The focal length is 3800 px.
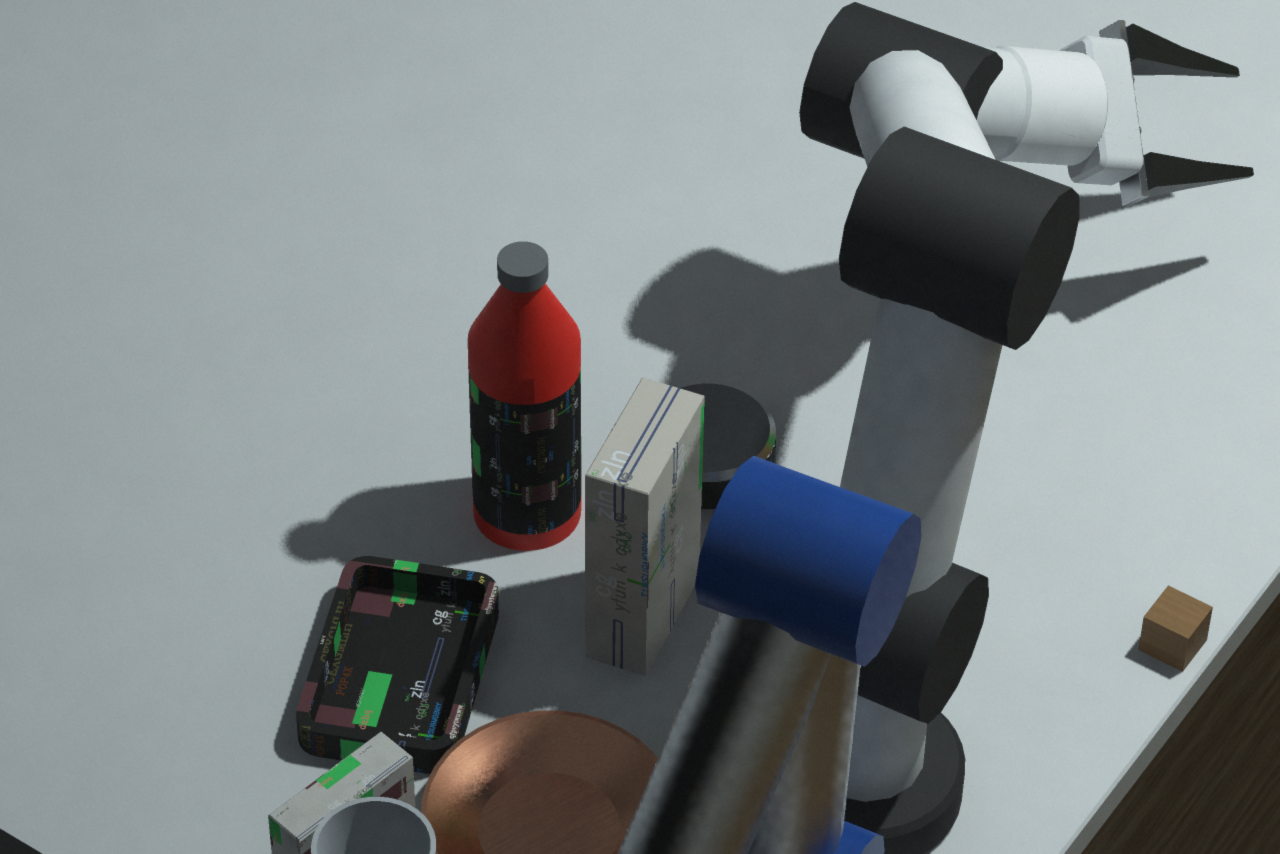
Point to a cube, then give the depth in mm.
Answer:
(1175, 628), 2276 mm

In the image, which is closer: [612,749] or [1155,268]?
[612,749]

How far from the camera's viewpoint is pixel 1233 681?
3.42 m

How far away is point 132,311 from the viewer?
2.50 m

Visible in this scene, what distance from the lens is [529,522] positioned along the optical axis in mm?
2337

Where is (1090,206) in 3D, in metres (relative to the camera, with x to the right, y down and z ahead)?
(0.305, -0.149, 2.578)

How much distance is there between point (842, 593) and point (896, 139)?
0.28 m

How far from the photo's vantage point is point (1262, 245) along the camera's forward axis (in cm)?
255.3

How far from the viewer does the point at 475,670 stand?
88.92 inches

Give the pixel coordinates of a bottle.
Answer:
[525,408]

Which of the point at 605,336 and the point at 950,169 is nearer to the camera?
the point at 950,169

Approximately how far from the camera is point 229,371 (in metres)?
2.46

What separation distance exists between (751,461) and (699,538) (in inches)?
17.36

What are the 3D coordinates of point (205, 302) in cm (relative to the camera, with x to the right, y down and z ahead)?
(-28.6, -8.2, 250.6)

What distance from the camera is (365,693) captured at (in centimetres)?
227.1

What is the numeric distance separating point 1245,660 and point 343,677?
1.37m

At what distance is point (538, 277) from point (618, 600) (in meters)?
0.20

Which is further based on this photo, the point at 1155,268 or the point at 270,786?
the point at 1155,268

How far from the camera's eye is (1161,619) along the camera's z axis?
2.28 m
